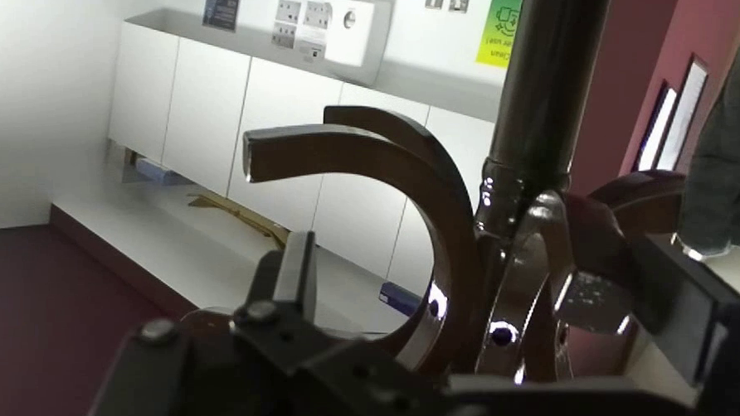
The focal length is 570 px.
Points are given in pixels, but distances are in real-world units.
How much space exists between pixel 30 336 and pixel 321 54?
181.9cm

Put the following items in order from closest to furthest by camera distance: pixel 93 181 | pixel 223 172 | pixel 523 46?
pixel 523 46, pixel 223 172, pixel 93 181

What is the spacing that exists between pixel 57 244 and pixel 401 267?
2.055 m

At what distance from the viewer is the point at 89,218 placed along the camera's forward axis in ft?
10.560

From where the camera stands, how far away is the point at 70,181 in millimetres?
3418

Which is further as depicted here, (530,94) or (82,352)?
(82,352)

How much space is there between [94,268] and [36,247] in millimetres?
392

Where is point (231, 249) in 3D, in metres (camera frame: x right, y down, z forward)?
(-0.758, 0.224, 3.117)

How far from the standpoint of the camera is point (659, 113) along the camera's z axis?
1.649 metres

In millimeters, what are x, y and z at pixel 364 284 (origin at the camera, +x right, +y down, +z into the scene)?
(-25, 350, 2624)

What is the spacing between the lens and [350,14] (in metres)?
2.582

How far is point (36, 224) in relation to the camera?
3360 mm

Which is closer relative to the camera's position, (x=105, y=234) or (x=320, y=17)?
(x=320, y=17)

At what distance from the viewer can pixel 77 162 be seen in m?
3.409

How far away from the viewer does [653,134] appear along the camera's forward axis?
1.683m

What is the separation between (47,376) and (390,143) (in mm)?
2334

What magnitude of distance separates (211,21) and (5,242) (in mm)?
1674

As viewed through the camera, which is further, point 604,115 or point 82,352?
point 82,352

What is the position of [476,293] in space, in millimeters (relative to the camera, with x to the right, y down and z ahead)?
(52, 42, 281)

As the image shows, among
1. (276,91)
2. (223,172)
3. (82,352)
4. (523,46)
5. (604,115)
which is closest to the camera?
(523,46)

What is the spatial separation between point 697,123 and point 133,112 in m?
2.901

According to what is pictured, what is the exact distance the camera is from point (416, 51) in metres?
2.510

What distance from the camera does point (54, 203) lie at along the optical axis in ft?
11.014
